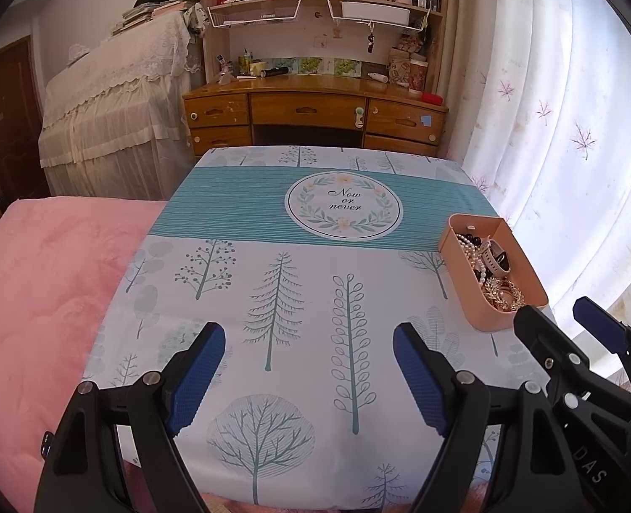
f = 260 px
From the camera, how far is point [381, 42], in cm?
105

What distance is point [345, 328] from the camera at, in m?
0.28

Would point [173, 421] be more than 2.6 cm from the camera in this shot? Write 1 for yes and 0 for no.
1

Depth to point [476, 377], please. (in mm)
69

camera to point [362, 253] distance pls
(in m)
0.36

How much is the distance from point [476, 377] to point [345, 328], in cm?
21

